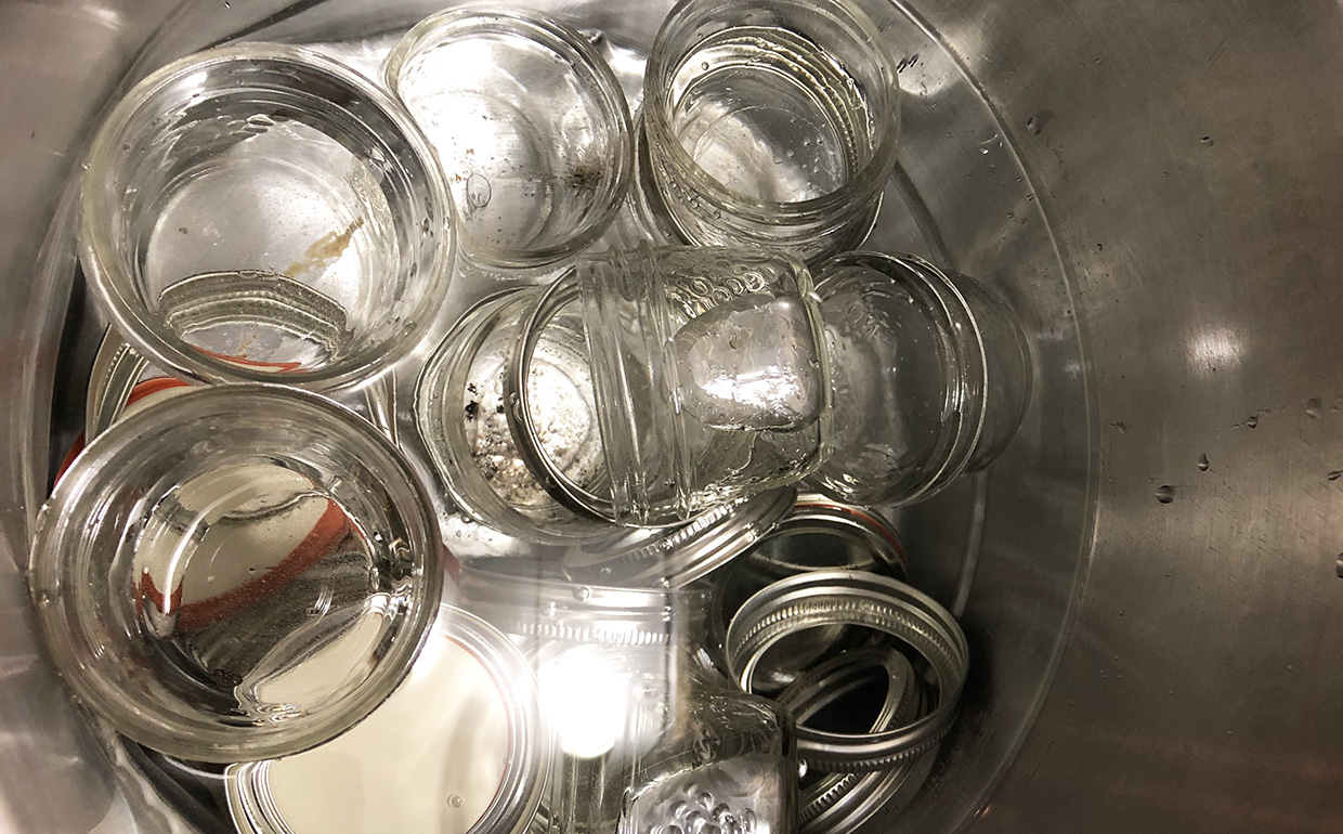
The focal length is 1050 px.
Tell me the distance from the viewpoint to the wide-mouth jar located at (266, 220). 26.6 centimeters
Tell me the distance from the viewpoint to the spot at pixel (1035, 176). 30.9 centimeters
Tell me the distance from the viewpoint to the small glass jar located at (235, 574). 25.4 centimeters
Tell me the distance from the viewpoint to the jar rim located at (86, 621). 22.6 centimeters
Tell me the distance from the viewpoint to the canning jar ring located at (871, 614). 31.9 centimeters
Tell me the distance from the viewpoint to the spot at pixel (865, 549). 33.7 centimeters
